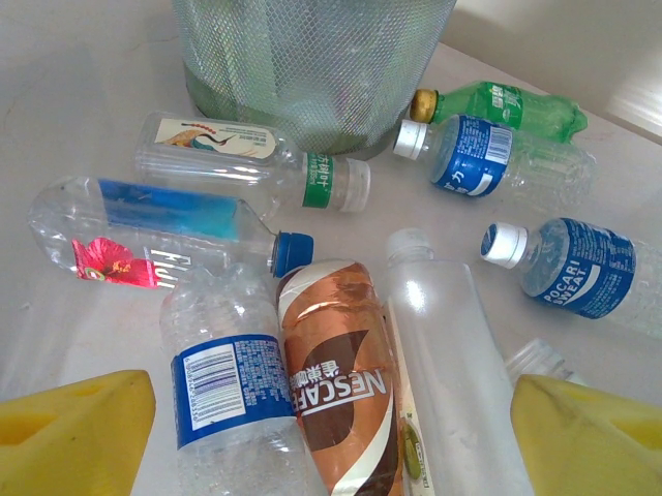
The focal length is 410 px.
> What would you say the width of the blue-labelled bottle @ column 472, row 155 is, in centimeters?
approx. 5.7 centimeters
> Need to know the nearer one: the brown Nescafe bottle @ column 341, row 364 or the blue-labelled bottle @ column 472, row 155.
the brown Nescafe bottle
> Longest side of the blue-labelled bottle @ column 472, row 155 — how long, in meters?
approx. 0.159 meters
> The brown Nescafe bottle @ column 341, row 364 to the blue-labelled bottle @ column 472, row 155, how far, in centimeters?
approx. 20.8 centimeters
